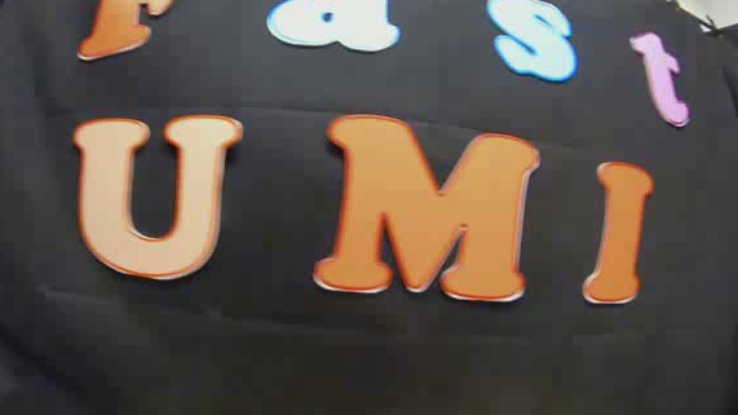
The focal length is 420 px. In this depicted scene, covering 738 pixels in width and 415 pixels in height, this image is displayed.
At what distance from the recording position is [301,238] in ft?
2.136

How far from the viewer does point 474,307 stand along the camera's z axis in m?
0.679

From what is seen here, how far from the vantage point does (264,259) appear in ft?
2.111

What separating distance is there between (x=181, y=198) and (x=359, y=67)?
1.330 ft

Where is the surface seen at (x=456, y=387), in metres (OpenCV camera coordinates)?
(0.182, 0.366, 0.695)

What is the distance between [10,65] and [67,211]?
0.438 meters

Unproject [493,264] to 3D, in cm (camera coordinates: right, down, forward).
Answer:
(21.3, 10.2, 67.4)

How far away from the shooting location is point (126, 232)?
61.1 centimetres

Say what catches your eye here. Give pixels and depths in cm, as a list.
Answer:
- black cloth wall (340, 358): 66.9 cm

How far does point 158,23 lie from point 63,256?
1.803ft

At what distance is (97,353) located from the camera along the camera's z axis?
0.606 metres

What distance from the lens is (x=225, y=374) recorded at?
64.6 centimetres

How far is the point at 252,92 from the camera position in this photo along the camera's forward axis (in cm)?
66.8

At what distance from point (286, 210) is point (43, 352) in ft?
1.971

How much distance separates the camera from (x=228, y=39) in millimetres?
679
